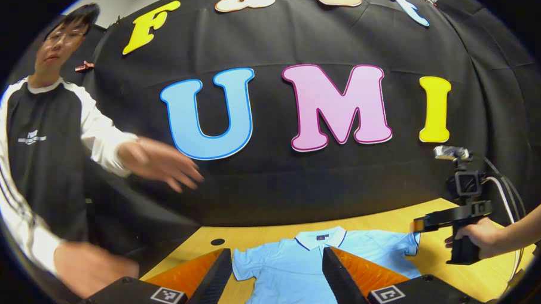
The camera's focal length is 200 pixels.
(1) Identify the one closer to the camera: the light blue polo shirt at x=289, y=298 or the spot at x=176, y=234. Use a full sentence.
Solution: Measured from the camera, the closer of the light blue polo shirt at x=289, y=298 and the spot at x=176, y=234 is the light blue polo shirt at x=289, y=298.
(2) Is the spot at x=265, y=117 in excess of 52 inches from the lens? Return a boolean.
Solution: False
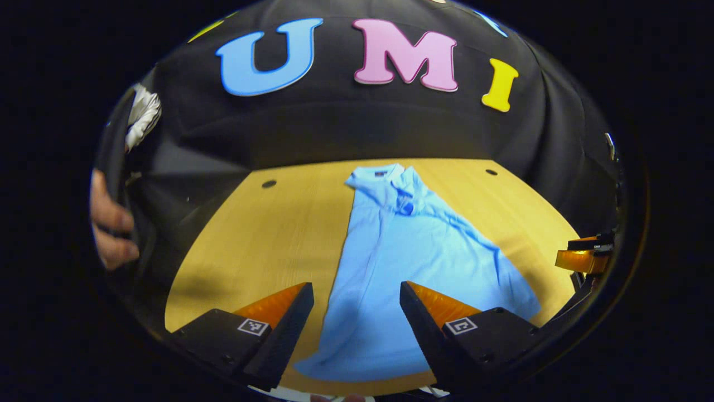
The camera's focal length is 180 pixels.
(3) Identify the one closer to the camera: the spot at x=211, y=163 or the light blue polo shirt at x=402, y=262. Use a full sentence.
Solution: Measured from the camera, the closer of the spot at x=211, y=163 and the light blue polo shirt at x=402, y=262 is the light blue polo shirt at x=402, y=262.
(4) Is the wooden table at x=268, y=235 in excess of 8 inches from the lens? Return a boolean.
Solution: True
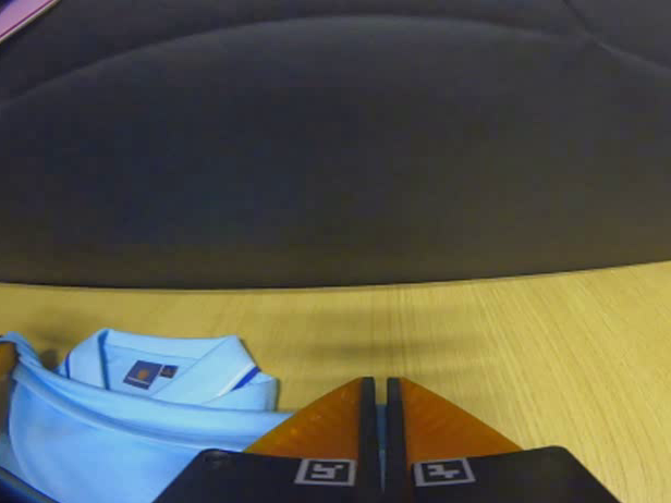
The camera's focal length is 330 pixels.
(5) Identify the one closer to the camera: the spot at x=342, y=246 or the spot at x=324, y=379. Use a full sentence.
Solution: Measured from the camera, the closer of the spot at x=342, y=246 and the spot at x=324, y=379 is the spot at x=324, y=379.
(6) Is the spot at x=168, y=195 in excess of 15 inches from the lens? Return a boolean.
Solution: False
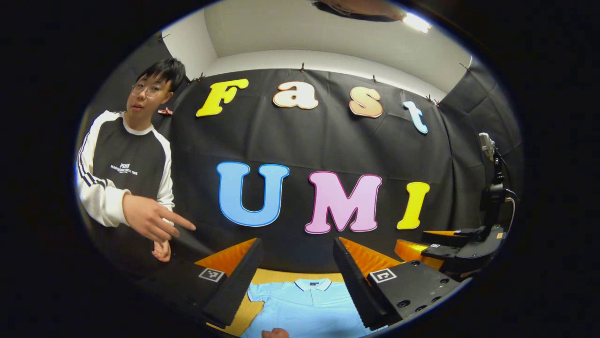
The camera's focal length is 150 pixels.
(7) Identify the one closer to the camera: the spot at x=357, y=272 or the wooden table at x=269, y=276. Use a full sentence.
Solution: Measured from the camera, the closer of the spot at x=357, y=272 and the wooden table at x=269, y=276 is the spot at x=357, y=272.
(8) Is the spot at x=209, y=162 in excess of 10 inches from the lens? Return a boolean.
Solution: True
